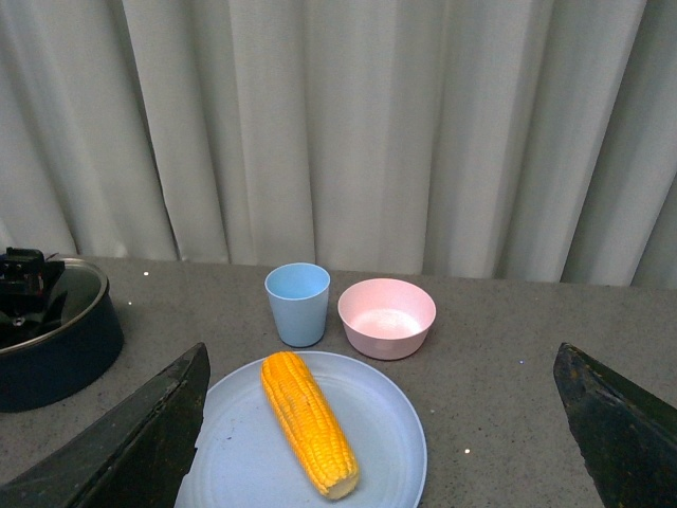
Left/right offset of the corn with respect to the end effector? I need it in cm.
left 2.8
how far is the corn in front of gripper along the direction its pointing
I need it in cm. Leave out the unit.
15.6
